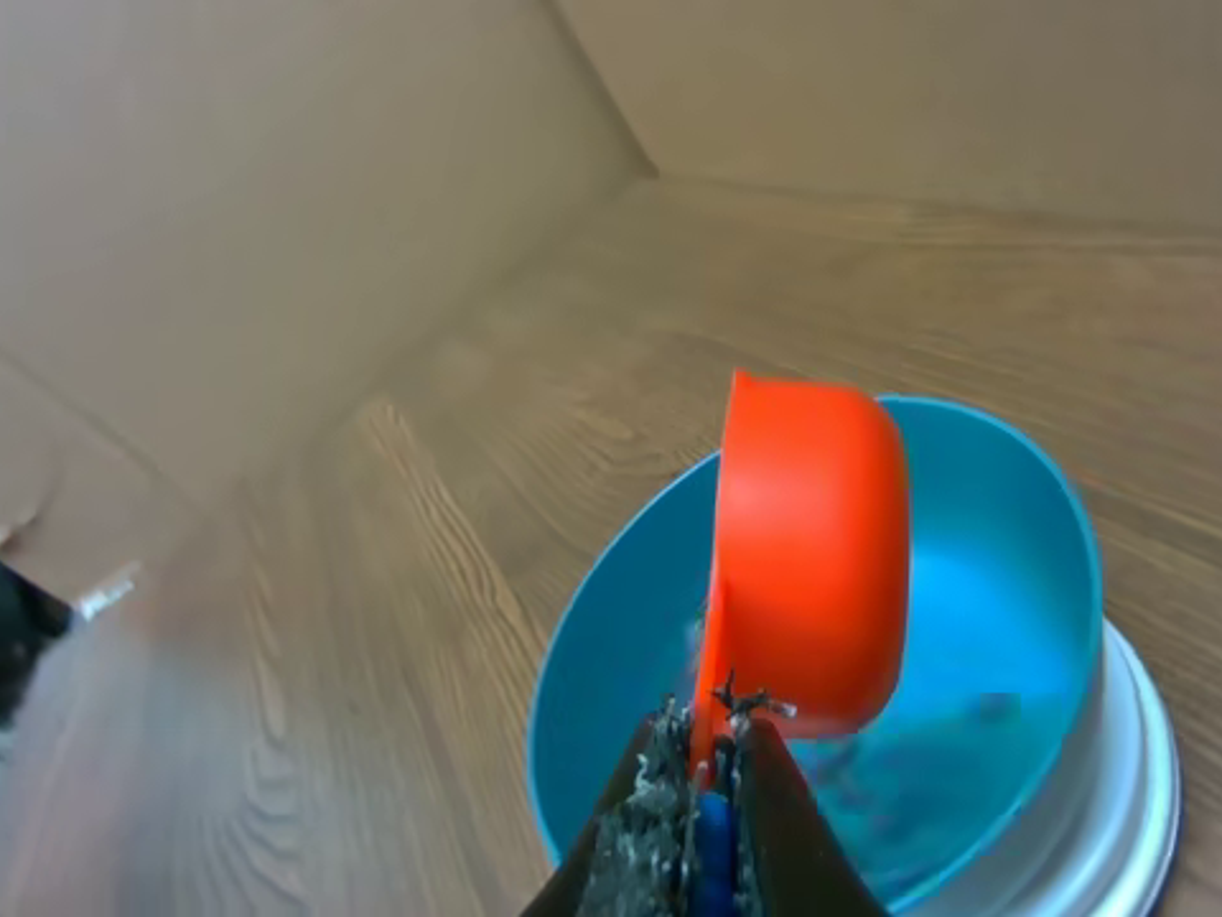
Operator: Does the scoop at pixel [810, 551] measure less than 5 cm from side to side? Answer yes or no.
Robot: yes
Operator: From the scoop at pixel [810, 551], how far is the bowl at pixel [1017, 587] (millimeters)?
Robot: roughly 159 mm
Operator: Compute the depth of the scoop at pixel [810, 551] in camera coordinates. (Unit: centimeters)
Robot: roughly 12.0 cm
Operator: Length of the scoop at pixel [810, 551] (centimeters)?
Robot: roughly 5.7 cm
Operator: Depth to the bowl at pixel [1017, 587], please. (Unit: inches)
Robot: roughly 10.1 in
